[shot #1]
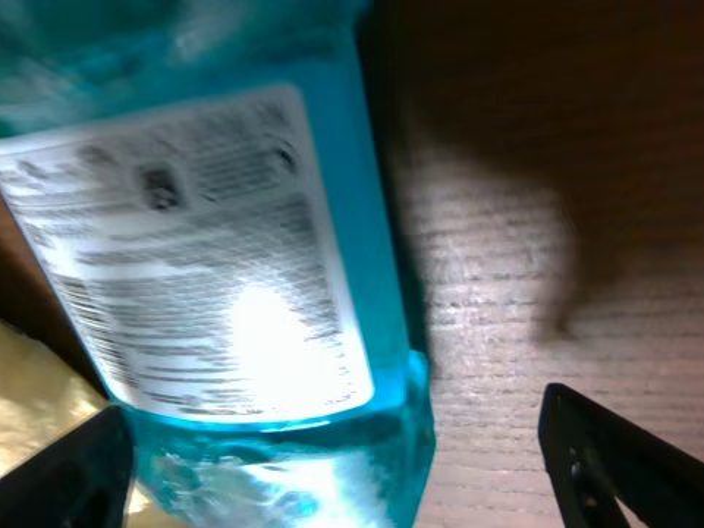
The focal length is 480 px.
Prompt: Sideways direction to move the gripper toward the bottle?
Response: left

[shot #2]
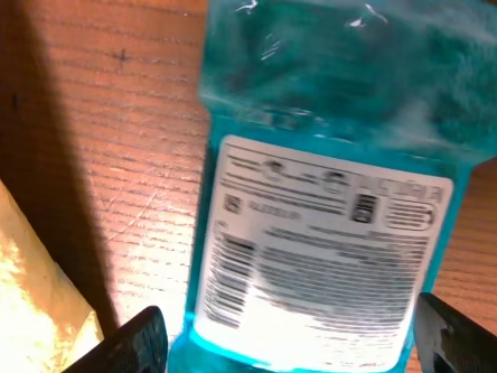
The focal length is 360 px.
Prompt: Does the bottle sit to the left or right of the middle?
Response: right

